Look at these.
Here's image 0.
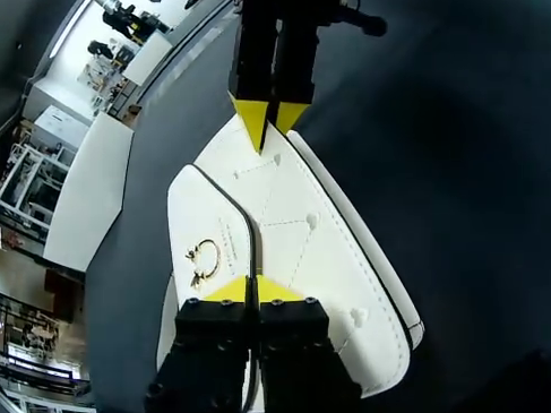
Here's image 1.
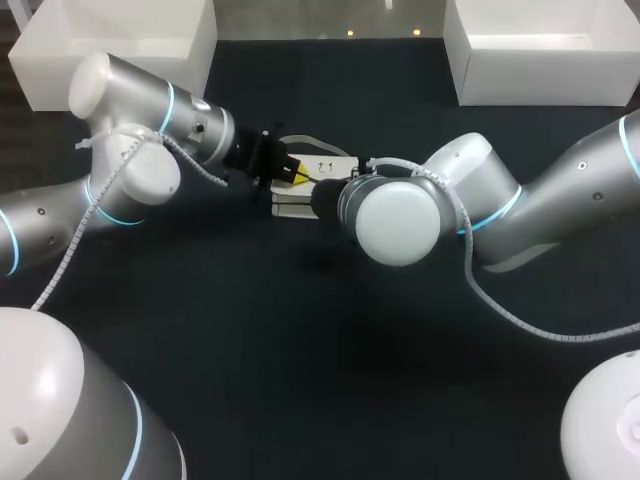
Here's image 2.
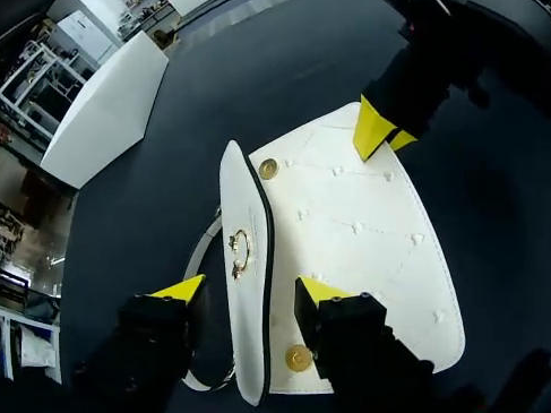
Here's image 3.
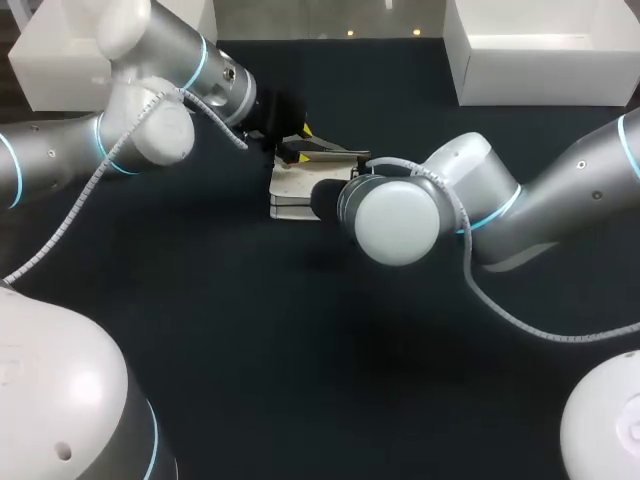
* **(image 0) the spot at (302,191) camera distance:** 120 mm
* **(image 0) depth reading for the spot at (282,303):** 89 mm
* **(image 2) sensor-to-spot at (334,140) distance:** 179 mm
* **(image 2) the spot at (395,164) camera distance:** 147 mm
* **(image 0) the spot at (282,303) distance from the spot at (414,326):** 80 mm
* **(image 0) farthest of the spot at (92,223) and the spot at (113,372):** the spot at (92,223)
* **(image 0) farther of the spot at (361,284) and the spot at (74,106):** the spot at (74,106)
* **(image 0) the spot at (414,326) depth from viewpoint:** 103 mm
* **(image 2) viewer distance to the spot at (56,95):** 2154 mm
